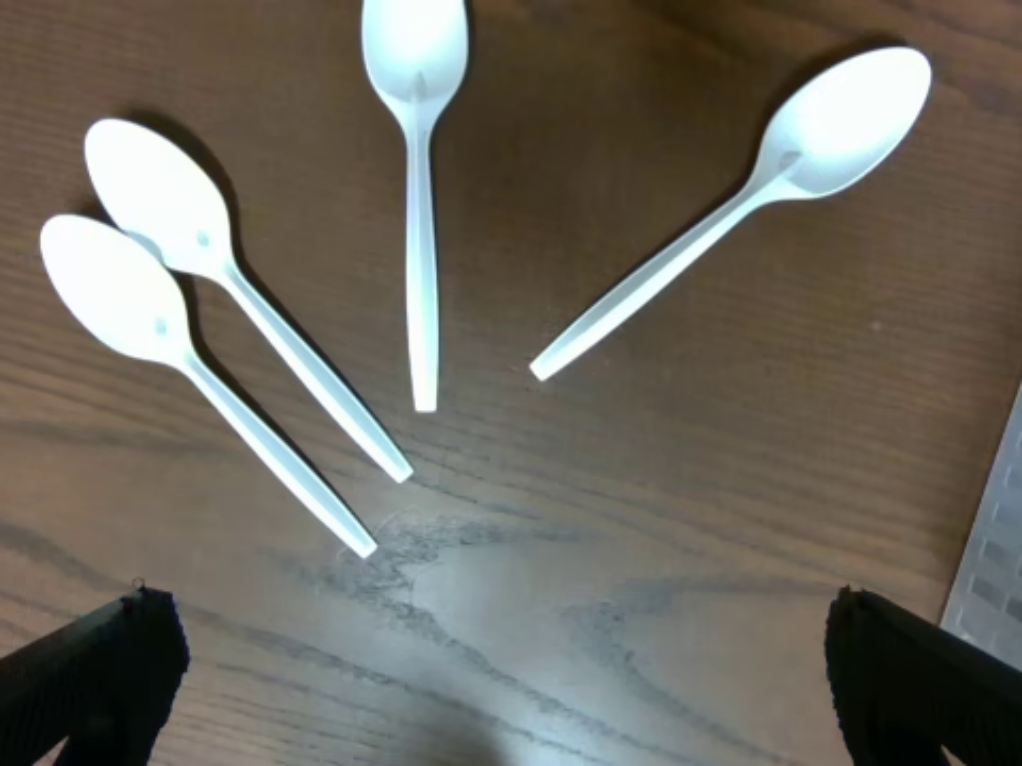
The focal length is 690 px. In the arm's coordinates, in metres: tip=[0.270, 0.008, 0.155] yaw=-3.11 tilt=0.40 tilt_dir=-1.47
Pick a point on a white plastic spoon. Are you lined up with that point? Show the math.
White plastic spoon: pixel (416, 35)
Spot straight below the gripper: (506, 446)
Error right in the image ~ -0.033 m
Error up in the image ~ 0.147 m
Image right, in the arm's axes = (cos(yaw), sin(yaw)) = (cos(-3.11), sin(-3.11)) = (-1.000, -0.032)
Image up, in the arm's axes = (-sin(yaw), cos(yaw)) = (0.032, -1.000)
Move = error right * image right + error up * image up = -0.033 * (-1.000, -0.032) + 0.147 * (0.032, -1.000) = (0.038, -0.146) m
New position = tip + move = (0.270, 0.008) + (0.038, -0.146) = (0.308, -0.138) m
Distance to move = sqrt(0.038**2 + (-0.146)**2) = 0.151 m
Lined up (within 0.02 m)? 0.151 >= 0.02, so no
